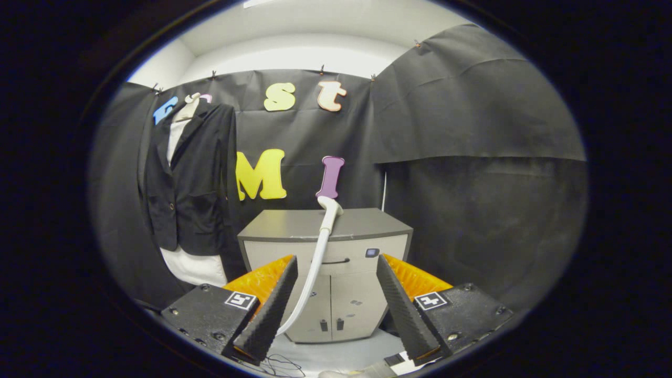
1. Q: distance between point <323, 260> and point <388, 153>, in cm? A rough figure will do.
Approximately 67 cm.
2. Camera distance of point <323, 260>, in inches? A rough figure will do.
The camera is 17 in from point <323, 260>.
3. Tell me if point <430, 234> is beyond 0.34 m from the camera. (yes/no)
yes
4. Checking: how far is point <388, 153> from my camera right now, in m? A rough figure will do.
Roughly 0.84 m from the viewpoint.
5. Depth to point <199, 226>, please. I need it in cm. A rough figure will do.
Maybe 39 cm.
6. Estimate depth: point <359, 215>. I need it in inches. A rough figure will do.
Close to 24 in.
